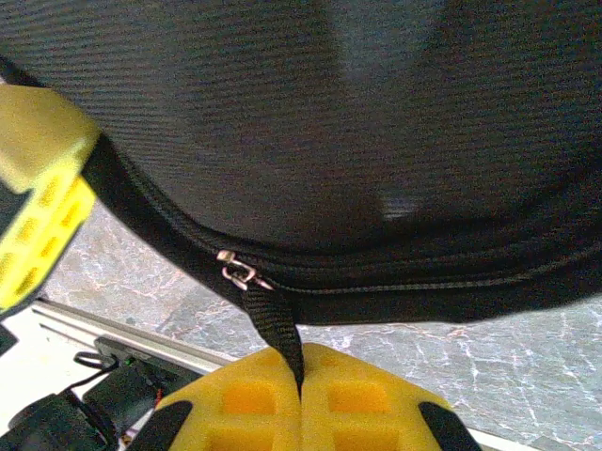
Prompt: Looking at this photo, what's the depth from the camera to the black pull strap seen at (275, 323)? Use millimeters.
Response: The depth is 88 millimeters.

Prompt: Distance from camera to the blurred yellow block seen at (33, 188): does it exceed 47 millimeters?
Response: Yes.

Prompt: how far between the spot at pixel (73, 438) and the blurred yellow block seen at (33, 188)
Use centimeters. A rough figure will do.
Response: Looks like 36 centimeters.

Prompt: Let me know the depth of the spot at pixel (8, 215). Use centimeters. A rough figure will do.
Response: Estimated at 9 centimeters.

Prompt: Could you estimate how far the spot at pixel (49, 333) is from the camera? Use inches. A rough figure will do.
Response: It's 24 inches away.

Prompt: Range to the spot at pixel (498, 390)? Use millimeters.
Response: Maybe 195 millimeters.

